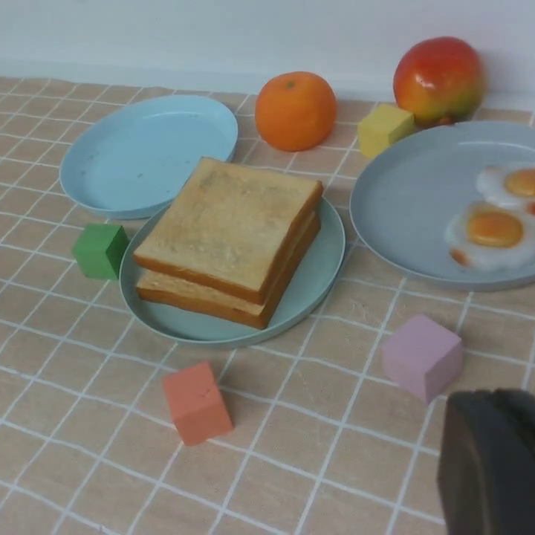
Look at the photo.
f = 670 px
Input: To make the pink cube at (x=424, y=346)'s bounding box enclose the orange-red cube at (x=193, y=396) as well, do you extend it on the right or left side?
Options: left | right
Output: left
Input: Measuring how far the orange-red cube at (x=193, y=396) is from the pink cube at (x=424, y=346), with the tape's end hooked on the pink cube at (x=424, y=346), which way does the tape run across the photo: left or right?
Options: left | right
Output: left
